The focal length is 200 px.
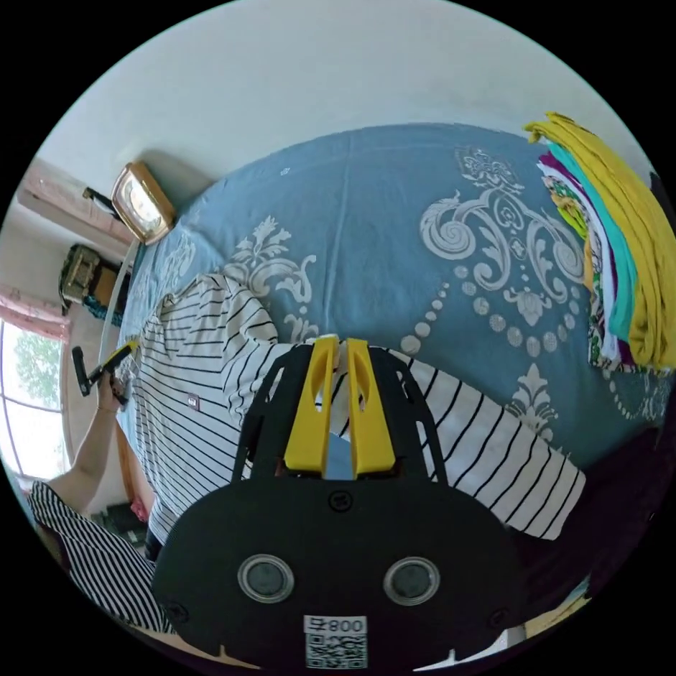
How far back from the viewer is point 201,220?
474mm

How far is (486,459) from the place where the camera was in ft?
0.467

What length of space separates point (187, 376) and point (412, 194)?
51.7 cm

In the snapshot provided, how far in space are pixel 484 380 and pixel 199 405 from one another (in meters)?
0.437

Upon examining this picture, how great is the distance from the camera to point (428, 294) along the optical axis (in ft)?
0.696

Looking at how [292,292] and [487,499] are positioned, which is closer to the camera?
[487,499]

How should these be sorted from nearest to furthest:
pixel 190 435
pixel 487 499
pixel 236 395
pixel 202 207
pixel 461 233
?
pixel 487 499
pixel 461 233
pixel 236 395
pixel 190 435
pixel 202 207

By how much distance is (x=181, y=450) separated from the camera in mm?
310

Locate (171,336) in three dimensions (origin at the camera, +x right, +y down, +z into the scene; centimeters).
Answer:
(-41.3, -0.8, 39.9)

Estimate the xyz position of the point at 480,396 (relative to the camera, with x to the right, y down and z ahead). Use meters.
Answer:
(0.138, 0.055, 0.162)

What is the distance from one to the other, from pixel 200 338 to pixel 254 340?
16.0 cm

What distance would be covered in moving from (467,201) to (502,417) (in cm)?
27.8

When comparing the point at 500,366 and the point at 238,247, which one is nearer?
the point at 500,366

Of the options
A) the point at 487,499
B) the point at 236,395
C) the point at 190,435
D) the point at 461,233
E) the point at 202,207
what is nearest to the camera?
the point at 487,499

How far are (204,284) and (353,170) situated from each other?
358 mm

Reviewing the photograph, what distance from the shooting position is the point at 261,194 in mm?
375

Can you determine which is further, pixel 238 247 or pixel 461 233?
pixel 238 247

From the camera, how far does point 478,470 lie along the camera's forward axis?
144 mm

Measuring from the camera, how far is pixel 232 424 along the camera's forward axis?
267 millimetres

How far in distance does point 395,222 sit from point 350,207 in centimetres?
7.9

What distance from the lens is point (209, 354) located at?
32.2 centimetres

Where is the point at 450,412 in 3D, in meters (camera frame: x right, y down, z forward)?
(0.108, 0.070, 0.166)

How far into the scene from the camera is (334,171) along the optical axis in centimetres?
30.9
